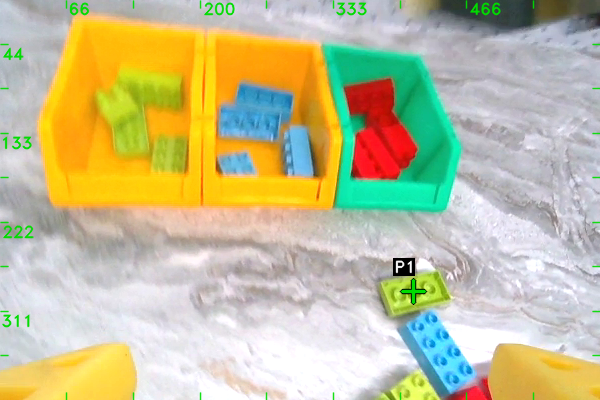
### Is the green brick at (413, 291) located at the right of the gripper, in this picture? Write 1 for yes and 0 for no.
1

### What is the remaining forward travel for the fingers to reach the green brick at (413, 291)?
I'd say 0.234 m.

